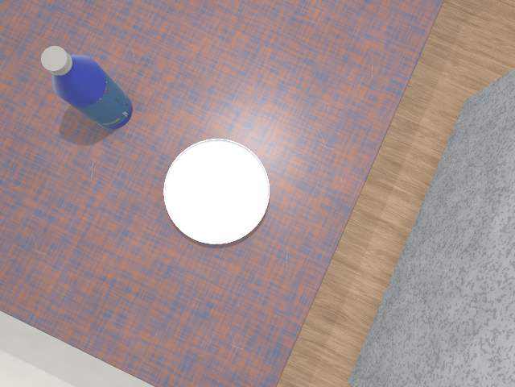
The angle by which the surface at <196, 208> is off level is 0°.
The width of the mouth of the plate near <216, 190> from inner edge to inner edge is 0.160 m.
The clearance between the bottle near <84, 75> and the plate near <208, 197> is 0.103 m.
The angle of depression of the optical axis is 84°.
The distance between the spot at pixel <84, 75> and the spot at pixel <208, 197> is 0.242 m.
